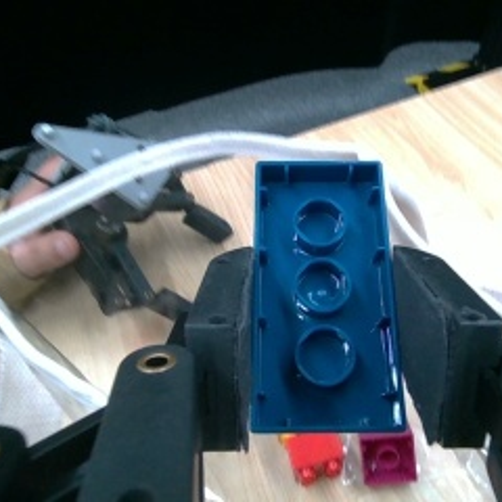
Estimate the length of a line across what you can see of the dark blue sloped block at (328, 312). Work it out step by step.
Physical size: about 5.2 cm
Edge pixels: (328, 162), (328, 429)
Apparent size = 429 - 162 = 267 px
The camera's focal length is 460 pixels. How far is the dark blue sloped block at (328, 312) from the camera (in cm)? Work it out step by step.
Depth = focal length * physical size / apparent size = 460 * 5.2 / 267 = 9.0 cm
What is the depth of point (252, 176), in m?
0.450
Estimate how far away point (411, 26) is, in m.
1.510
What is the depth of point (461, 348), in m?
0.069
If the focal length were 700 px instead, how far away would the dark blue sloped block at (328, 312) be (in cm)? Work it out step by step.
Depth = focal length * physical size / apparent size = 700 * 5.2 / 267 = 13.6 cm
